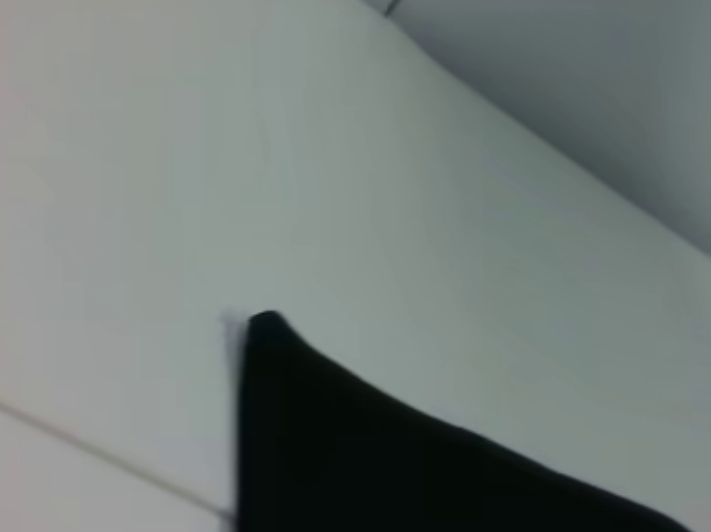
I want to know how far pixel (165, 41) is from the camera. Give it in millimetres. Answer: That's 536 mm.
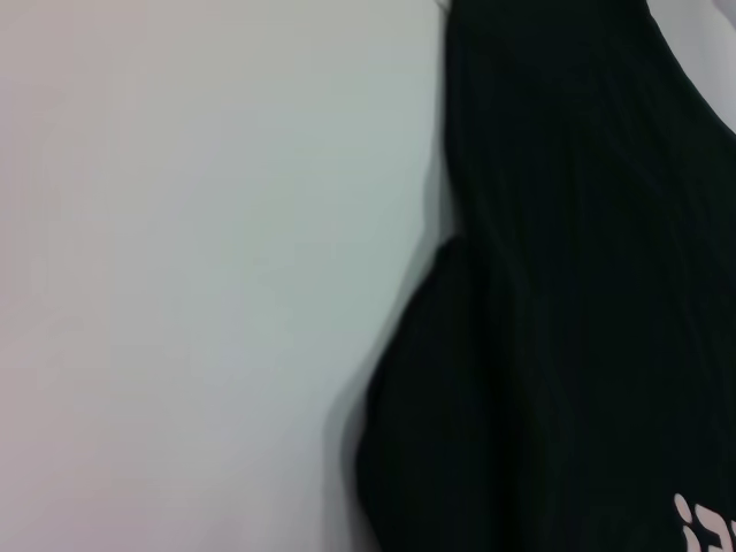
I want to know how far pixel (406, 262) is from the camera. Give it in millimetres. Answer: That's 255 mm.
